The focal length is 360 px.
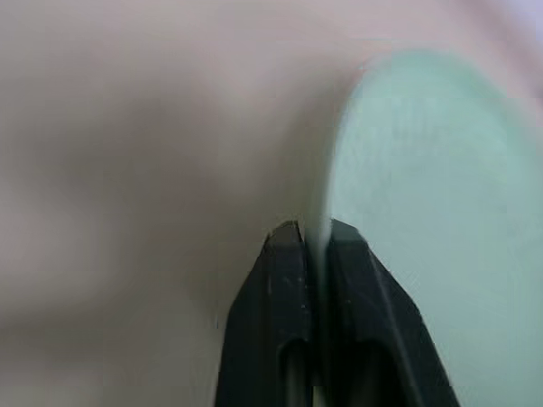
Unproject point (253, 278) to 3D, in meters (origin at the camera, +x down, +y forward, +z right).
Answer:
(0.015, 0.070, -0.004)

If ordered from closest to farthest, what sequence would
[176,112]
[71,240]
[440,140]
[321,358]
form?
[321,358], [71,240], [176,112], [440,140]

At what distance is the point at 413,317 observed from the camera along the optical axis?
0.213 ft

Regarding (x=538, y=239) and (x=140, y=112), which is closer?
(x=140, y=112)

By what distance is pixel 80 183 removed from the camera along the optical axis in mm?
98

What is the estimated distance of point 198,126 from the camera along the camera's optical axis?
4.87 inches

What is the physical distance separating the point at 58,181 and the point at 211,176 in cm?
4.4

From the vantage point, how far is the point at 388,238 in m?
0.126

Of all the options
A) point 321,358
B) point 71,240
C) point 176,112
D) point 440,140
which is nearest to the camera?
point 321,358

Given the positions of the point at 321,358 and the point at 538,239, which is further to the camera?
the point at 538,239

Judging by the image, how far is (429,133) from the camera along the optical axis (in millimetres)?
153

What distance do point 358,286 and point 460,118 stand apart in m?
0.136

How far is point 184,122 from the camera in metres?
0.121

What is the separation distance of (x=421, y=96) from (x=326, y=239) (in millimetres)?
103

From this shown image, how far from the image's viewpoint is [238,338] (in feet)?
0.201

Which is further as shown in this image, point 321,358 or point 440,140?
point 440,140

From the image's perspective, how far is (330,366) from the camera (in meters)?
0.069

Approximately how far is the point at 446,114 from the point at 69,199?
0.154m

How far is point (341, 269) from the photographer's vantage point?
0.225 feet

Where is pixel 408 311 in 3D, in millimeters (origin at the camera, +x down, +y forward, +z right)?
(20, 66, 25)

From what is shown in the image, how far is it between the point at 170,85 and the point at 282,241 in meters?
0.079

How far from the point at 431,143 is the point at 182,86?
0.106 meters

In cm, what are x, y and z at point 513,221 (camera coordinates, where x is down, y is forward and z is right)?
(0.9, 18.4, 12.8)
